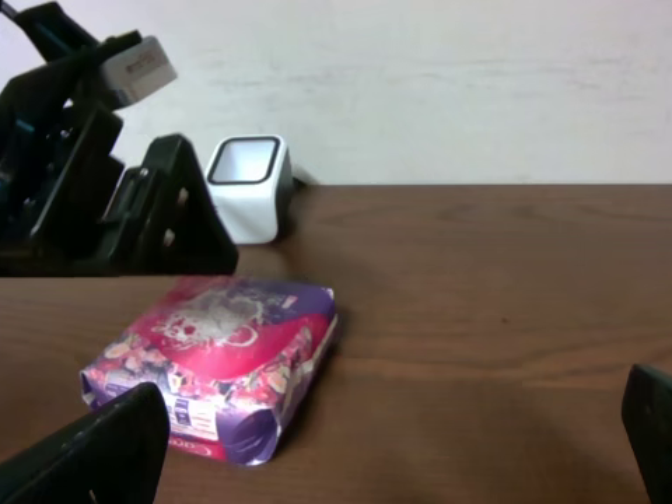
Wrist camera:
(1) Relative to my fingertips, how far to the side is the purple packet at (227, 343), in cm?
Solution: left by 9.5 centimetres
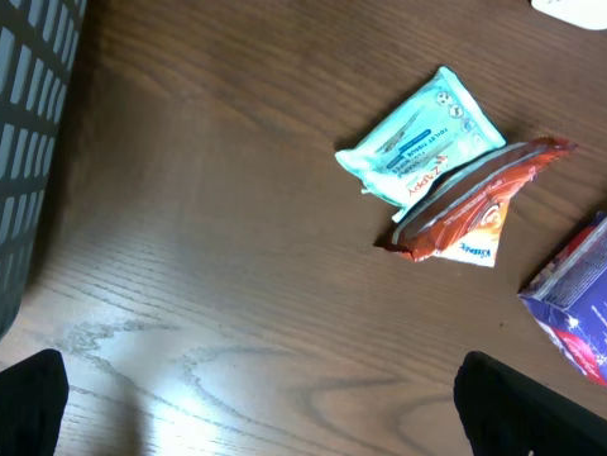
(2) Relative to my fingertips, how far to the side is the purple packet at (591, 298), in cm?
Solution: right by 28.5 centimetres
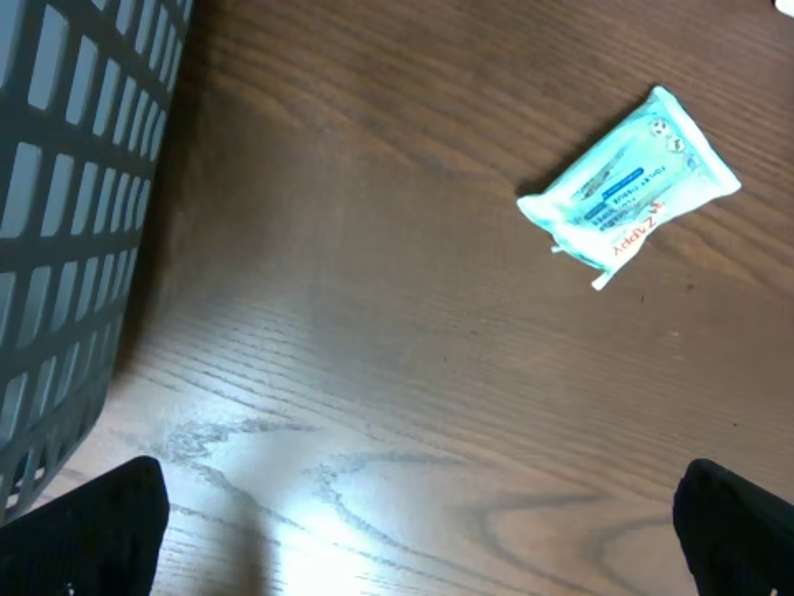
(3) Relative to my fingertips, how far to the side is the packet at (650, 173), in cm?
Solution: right by 14.7 centimetres
